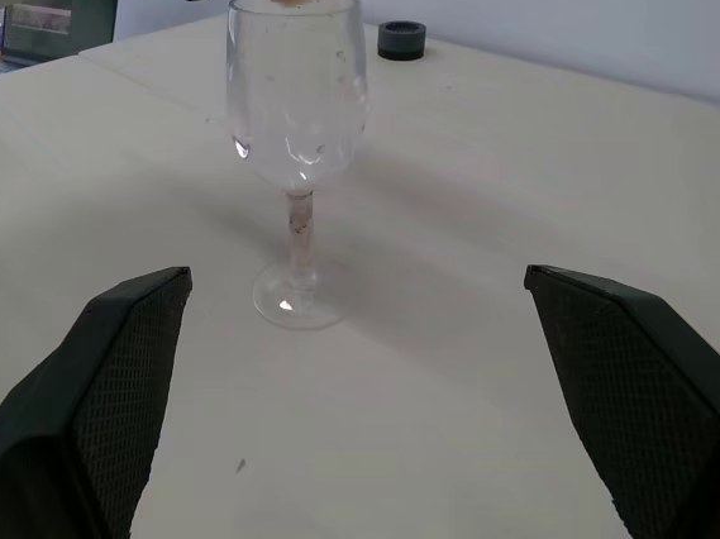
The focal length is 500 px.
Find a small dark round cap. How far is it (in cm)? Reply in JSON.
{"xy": [403, 41], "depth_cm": 63.1}
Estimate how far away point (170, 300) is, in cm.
9.1
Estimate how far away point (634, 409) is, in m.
0.070
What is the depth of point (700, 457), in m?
0.061
